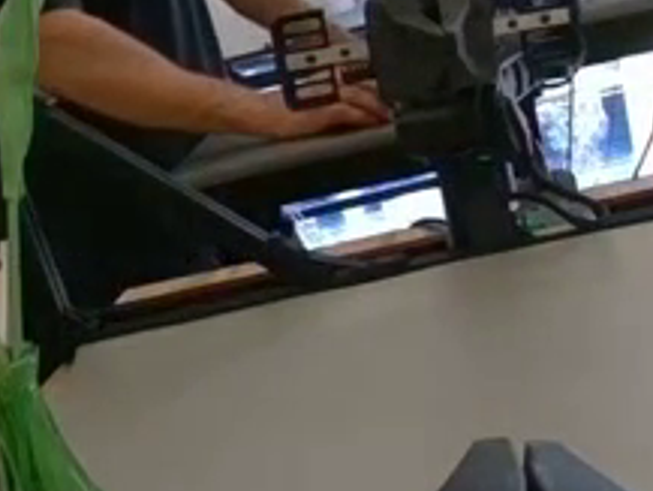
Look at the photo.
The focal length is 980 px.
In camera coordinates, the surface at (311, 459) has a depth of 52.4 cm.
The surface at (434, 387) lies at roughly 56.8 cm from the camera.
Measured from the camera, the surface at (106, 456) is 60.1 cm away.
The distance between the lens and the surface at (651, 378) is 50.8 cm.
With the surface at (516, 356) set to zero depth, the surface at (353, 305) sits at 16.0 cm.
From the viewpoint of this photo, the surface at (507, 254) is 75.4 cm away.
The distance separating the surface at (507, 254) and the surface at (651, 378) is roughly 25.6 cm.
